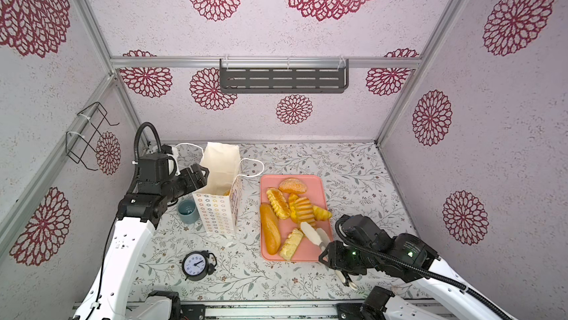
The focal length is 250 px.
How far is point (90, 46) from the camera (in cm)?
87.1
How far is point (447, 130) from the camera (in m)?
0.865
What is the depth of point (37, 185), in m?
0.619
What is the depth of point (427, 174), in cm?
95.6
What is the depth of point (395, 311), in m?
0.619
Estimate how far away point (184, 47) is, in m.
0.918
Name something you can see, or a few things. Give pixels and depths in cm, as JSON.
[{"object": "long baguette", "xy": [271, 224], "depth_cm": 89.8}, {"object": "black alarm clock", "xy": [197, 265], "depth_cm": 83.2}, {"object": "black wire rack", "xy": [79, 137], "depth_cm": 75.7}, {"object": "teal cup", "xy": [187, 210], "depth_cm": 96.8}]
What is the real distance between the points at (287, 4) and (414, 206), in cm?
92.8
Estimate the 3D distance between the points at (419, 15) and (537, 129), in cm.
51.0
